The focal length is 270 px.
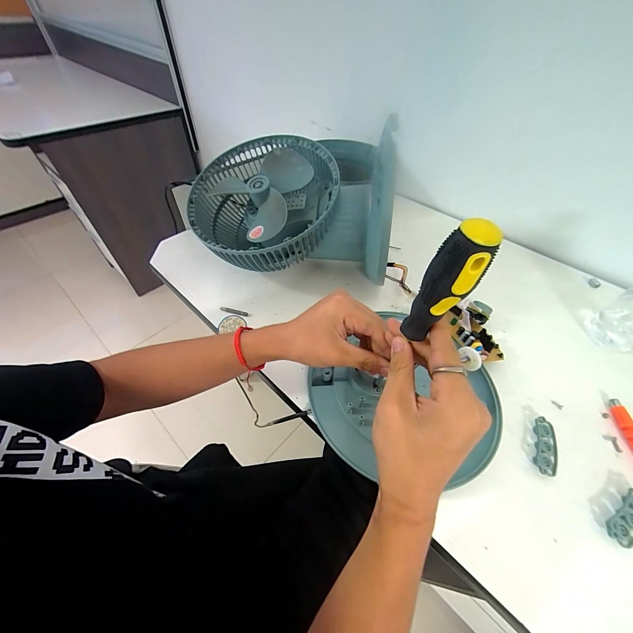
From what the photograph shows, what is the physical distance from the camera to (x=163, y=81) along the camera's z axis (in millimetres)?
1090

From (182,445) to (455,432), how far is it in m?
1.108

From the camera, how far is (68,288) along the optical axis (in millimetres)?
1545

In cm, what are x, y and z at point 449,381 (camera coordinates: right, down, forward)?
(9.2, 4.5, 19.0)

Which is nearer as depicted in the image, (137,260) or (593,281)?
(593,281)

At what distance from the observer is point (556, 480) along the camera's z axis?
1.027 ft

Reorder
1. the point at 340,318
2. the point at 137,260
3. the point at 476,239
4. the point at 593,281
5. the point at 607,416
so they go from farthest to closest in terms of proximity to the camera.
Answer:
the point at 137,260 > the point at 593,281 > the point at 607,416 > the point at 340,318 > the point at 476,239

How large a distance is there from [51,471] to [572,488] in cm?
53.2

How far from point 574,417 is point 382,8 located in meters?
0.534

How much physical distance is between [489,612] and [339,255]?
2.452 feet

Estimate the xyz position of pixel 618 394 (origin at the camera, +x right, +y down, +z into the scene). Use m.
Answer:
(0.420, 0.108, 0.382)

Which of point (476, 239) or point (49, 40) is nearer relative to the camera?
point (476, 239)

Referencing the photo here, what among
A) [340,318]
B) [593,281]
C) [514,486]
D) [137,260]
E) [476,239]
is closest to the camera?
[476,239]

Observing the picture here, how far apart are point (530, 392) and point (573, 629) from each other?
0.233 meters

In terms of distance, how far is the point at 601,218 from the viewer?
1.633 feet

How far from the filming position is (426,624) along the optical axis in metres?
0.738

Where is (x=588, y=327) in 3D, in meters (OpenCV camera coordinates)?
(0.454, 0.018, 0.457)

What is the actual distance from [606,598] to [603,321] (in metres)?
0.365

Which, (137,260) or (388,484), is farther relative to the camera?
(137,260)

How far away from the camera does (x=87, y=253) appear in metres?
1.528

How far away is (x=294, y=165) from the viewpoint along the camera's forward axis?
473mm

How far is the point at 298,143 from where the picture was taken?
48.7 centimetres

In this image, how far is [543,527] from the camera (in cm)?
28.7
